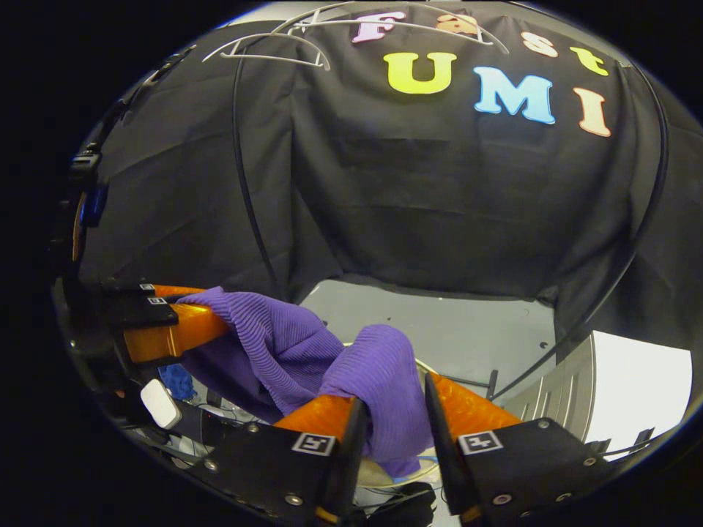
pixel (500, 252) range from camera:
90 centimetres
pixel (253, 143) range from camera:
81 centimetres
pixel (276, 205) range from camera:
101 centimetres
